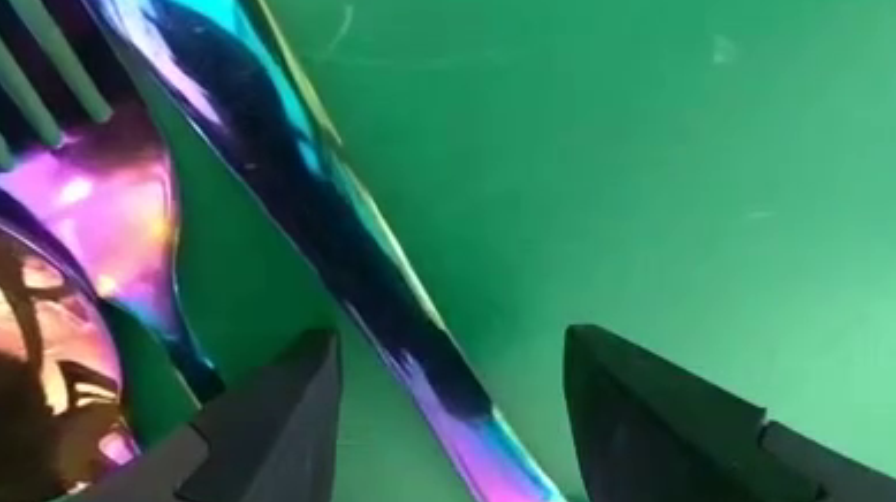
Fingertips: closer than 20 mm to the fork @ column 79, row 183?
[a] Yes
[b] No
[b] No

